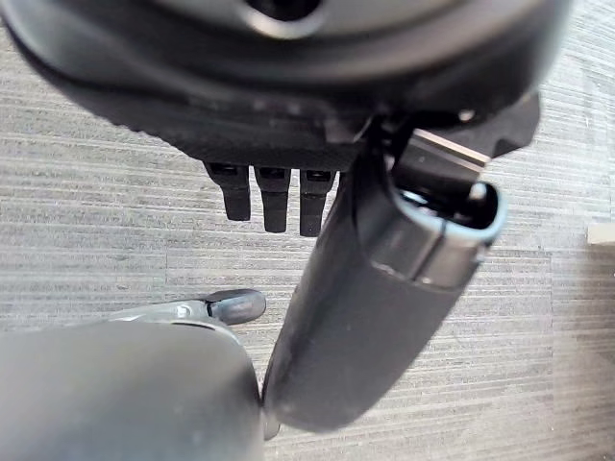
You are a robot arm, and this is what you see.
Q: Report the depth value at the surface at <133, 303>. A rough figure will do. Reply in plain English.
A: It's roughly 57 cm from the lens.
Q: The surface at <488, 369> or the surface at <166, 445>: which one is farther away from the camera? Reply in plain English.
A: The surface at <488, 369> is farther.
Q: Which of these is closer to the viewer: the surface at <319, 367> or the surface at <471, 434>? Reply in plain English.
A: The surface at <319, 367> sits closer.
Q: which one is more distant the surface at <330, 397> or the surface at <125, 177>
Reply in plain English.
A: The surface at <125, 177> is the more distant one.
